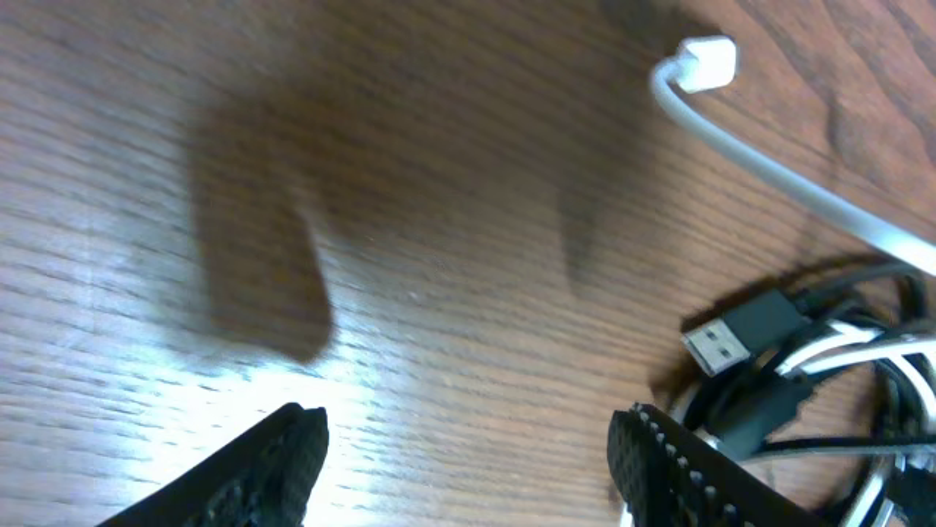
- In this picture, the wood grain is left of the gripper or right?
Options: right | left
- left
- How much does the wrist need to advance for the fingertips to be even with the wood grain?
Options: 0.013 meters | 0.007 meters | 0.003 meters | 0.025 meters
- 0.025 meters
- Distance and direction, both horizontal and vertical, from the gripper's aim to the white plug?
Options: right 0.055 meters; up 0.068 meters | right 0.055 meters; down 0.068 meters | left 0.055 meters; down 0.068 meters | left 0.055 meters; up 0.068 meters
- right 0.055 meters; up 0.068 meters
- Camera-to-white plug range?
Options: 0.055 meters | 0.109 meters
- 0.109 meters
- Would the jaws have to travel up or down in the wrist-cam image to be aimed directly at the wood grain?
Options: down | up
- up
